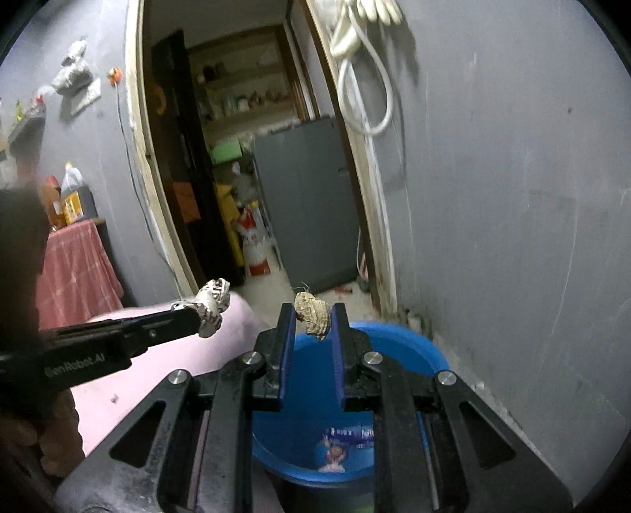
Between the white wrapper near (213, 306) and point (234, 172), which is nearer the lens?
The white wrapper near (213, 306)
